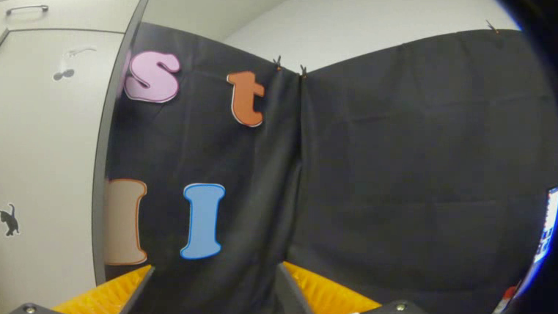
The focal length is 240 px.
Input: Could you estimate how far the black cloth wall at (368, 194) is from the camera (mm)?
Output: 813 mm
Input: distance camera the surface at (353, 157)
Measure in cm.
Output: 88.5 cm
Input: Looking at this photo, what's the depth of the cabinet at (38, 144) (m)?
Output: 0.195 m
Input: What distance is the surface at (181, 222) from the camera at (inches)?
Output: 27.7 in
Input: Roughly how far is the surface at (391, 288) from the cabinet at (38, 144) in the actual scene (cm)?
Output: 103.4 cm
